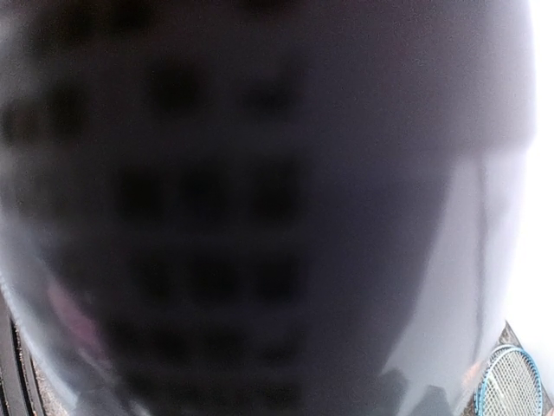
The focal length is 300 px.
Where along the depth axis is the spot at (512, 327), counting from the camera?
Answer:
The camera is 43.7 centimetres from the spot at (512, 327).
